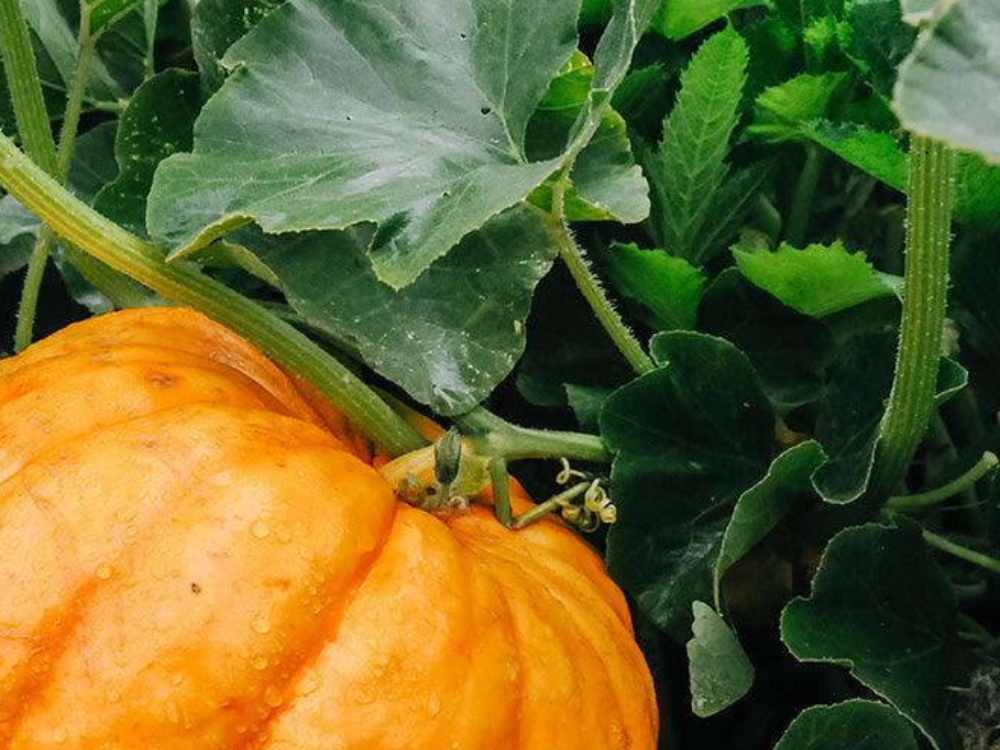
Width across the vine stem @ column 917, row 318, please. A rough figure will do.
17 mm
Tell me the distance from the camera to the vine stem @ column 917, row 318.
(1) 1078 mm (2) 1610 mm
1
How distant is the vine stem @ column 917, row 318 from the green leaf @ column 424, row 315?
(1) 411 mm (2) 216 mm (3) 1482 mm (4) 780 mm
2
